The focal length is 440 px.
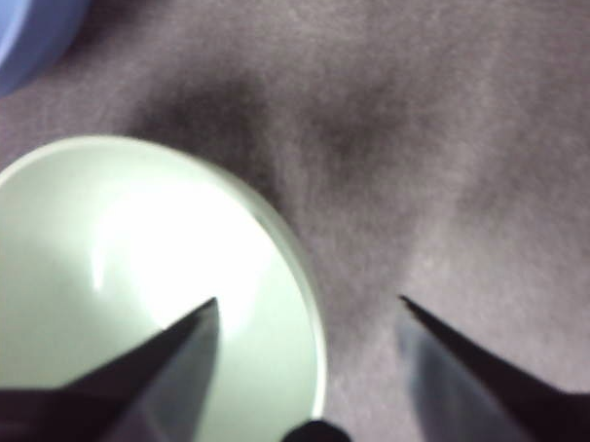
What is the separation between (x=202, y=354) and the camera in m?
0.112

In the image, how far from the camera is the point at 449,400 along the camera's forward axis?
0.311 ft

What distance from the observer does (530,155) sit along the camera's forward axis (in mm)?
152

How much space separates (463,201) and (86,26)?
6.50 inches

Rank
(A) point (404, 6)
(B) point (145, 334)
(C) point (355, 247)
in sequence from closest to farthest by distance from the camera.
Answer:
(A) point (404, 6)
(C) point (355, 247)
(B) point (145, 334)

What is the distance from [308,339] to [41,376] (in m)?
0.109

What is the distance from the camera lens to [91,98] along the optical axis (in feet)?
0.620

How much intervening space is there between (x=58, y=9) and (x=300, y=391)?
0.150 metres

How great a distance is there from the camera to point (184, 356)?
0.327 feet

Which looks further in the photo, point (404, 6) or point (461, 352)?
point (404, 6)

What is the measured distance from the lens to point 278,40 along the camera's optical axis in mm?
164

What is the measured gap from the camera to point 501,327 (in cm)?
16.7

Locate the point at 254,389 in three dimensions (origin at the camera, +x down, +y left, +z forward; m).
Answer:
(0.067, 0.016, 0.175)

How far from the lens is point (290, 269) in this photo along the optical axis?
12.3 centimetres

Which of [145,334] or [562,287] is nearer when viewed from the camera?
[562,287]

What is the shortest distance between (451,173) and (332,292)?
66mm

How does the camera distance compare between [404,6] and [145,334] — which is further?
[145,334]

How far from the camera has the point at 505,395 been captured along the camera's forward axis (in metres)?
0.078

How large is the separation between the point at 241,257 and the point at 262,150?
4.5 centimetres

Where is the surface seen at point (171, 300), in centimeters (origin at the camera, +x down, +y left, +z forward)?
(3.5, 5.5, 19.8)

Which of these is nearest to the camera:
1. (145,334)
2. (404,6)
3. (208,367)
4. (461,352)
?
(461,352)

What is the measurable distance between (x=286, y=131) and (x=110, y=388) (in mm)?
115

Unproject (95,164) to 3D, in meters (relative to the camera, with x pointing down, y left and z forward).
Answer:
(-0.019, 0.068, 0.153)
